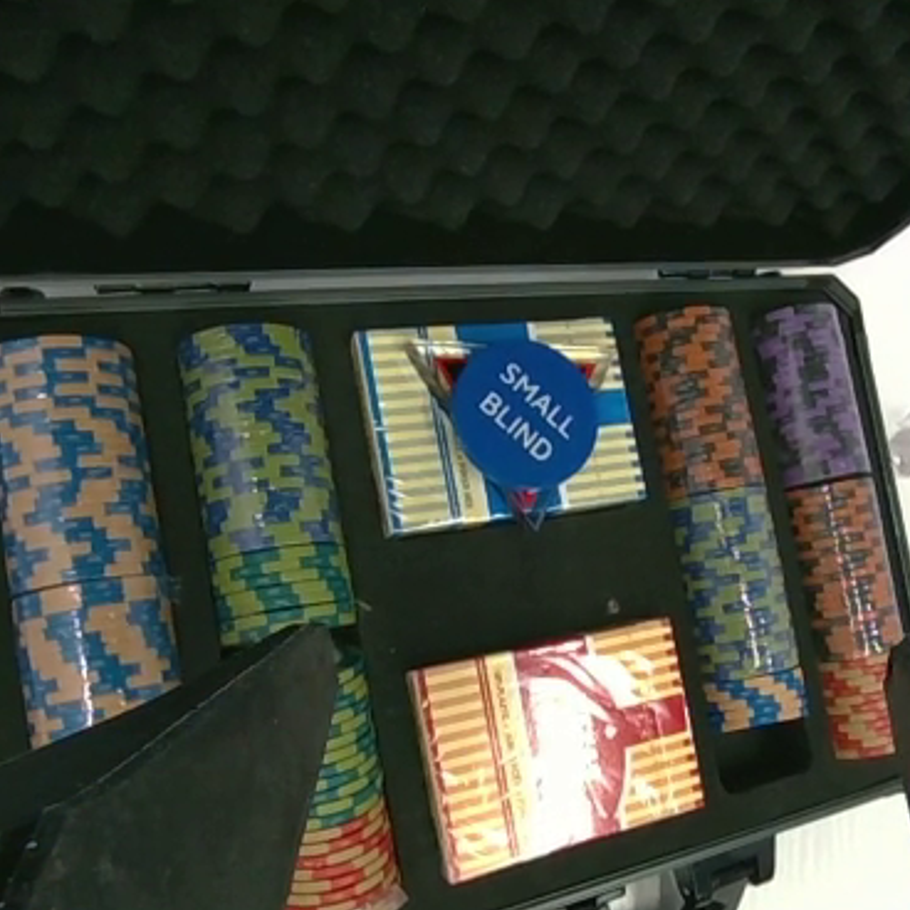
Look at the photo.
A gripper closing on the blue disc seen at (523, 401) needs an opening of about 1.9 inches.
